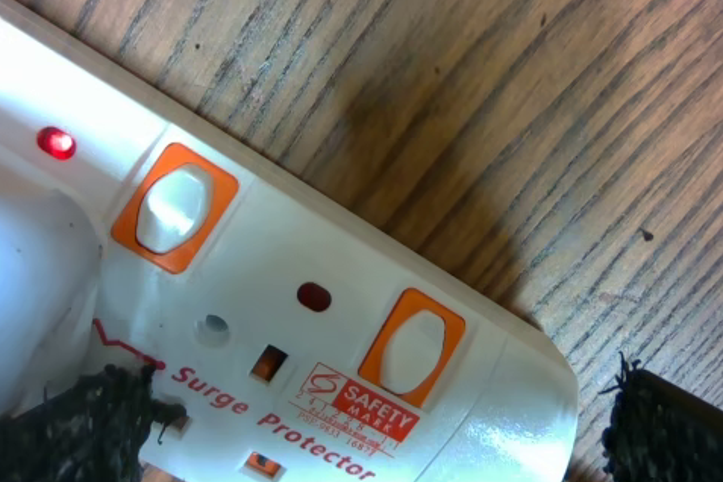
Which direction along the image's vertical axis must the gripper shift to point at the socket at (355, 308)? up
In camera terms, does the TCP go up or down to point at the orange-framed switch at (175, 205)? up
What translation, sideways and vertical only, points the jaws at the red lamp at (56, 141)? Report lengths in cm. left: 6.0 centimetres, up: 4.6 centimetres
Operator question: is the orange-framed switch at (175, 205) to the gripper's left in this view? yes
How far past the fingertips, in the pointing direction, is the socket at (355, 308)? Report lengths in cm. 1.2 centimetres
How much distance separates the camera from the orange-framed switch at (175, 205)? Report lengths in cm. 9.5 centimetres
How much farther forward along the approach axis is the red lamp at (56, 141) than the fingertips? Report lengths in cm. 1.5 centimetres
